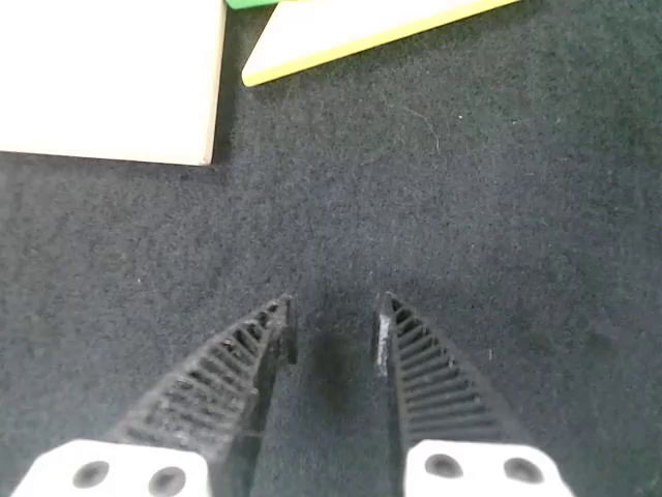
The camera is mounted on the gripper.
How far apart are the yellow triangle at 352,31 and pixel 110,477 in real space, point to point? 131 mm
Find the distance between pixel 291,128 and pixel 400,18. 48 mm
Estimate how far from the lens the yellow triangle at 352,31 is. 145 mm
Pixel 110,477 nearer to the lens than pixel 291,128? Return a boolean. true
Tell me the distance from the viewpoint to pixel 434,271. 149 mm
Please report the distance between the lens and pixel 182,340. 144 mm
